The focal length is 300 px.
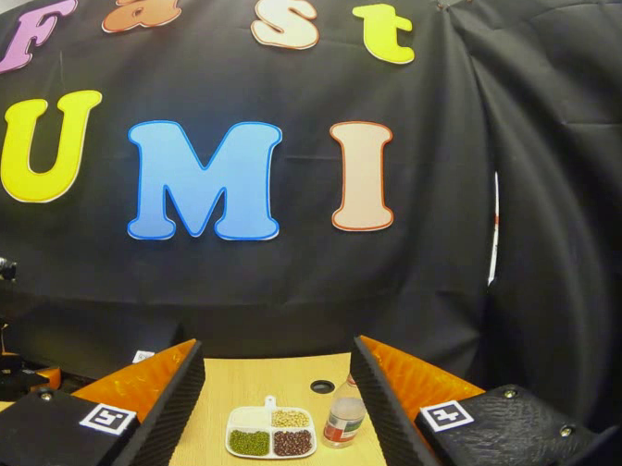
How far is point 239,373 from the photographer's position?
0.608 m

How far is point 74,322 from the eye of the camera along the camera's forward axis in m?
0.407

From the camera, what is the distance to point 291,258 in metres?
0.696

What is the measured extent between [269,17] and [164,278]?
33.44 inches

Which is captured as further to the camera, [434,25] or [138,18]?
[434,25]

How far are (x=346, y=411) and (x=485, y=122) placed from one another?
93.8cm

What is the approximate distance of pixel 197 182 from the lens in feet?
2.015

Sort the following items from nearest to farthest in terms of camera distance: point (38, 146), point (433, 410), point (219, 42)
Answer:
point (433, 410) < point (38, 146) < point (219, 42)

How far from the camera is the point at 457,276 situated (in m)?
0.798

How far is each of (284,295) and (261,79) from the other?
1.983 ft

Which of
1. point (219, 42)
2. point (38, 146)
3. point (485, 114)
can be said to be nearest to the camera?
point (38, 146)

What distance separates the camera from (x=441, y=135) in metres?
0.781

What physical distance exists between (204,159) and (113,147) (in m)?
0.222

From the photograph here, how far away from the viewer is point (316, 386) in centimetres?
58.0

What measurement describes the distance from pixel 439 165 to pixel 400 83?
295 millimetres

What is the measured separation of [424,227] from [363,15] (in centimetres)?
80.1

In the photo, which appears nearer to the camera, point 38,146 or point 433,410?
point 433,410

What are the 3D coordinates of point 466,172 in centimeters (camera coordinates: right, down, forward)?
(46.8, -19.6, 78.5)

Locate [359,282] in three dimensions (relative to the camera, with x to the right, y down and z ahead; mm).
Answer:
(126, 144, 748)

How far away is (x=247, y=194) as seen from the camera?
65.1 cm

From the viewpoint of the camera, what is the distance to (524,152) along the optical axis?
2.159ft

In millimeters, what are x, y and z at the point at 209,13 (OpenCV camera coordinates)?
(-251, -679, 560)

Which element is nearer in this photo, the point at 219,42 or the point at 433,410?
the point at 433,410
